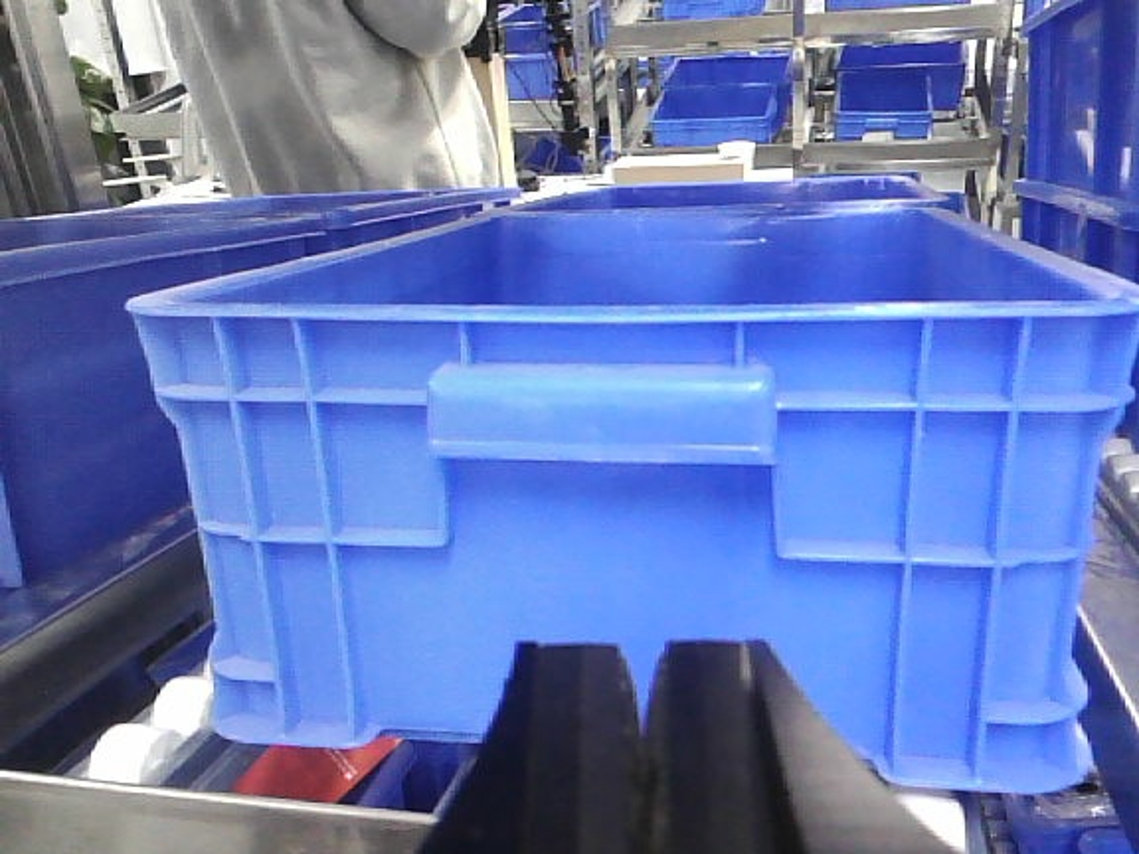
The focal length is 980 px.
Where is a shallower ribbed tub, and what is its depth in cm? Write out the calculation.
Pixel: (653, 497)
Endpoints: (178, 434), (1093, 496)
Size in the image = √((1093 - 178)² + (496 - 434)²) = 917 px
Real size ≈ 29.0 cm
Depth = focal length × real size / size in the image = 980 × 29.0 / 917 = 31.0 cm
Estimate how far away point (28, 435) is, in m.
0.465
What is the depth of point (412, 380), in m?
0.303
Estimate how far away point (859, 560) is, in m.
0.302
